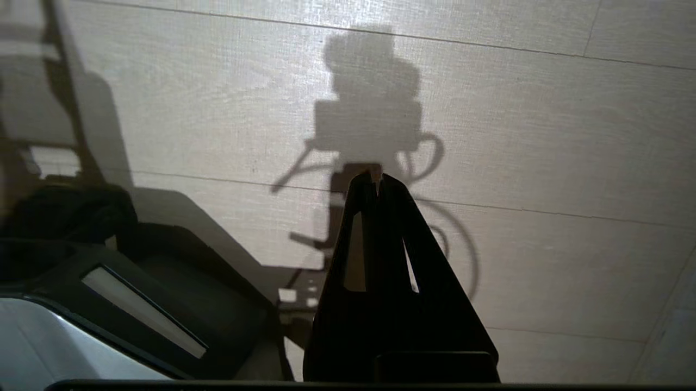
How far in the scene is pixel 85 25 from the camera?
395 millimetres

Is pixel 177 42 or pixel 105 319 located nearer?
pixel 105 319

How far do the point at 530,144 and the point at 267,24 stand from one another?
1.148 feet

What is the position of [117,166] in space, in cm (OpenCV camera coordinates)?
(-30.2, -3.8, 45.3)

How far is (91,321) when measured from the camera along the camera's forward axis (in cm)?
24.6

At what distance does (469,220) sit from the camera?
476 millimetres

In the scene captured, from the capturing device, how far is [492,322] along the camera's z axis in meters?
0.53

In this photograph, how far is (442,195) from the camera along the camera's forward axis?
0.46m

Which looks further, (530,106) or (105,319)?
(530,106)

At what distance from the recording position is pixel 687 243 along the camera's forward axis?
1.598 feet

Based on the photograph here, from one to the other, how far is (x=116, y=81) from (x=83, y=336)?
0.31 m

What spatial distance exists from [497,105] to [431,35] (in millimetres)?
116

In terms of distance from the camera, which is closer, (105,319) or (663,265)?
(105,319)

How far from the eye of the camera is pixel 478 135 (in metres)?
0.43

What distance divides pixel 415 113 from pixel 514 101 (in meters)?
0.12

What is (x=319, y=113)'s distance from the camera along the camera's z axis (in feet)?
1.40

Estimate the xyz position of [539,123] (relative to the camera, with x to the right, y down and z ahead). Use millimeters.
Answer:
(236, -90, 429)

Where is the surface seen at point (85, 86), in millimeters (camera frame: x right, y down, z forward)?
(-319, -133, 418)

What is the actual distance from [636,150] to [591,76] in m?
0.12

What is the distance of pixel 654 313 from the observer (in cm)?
52.9

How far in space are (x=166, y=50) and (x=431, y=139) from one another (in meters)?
0.33
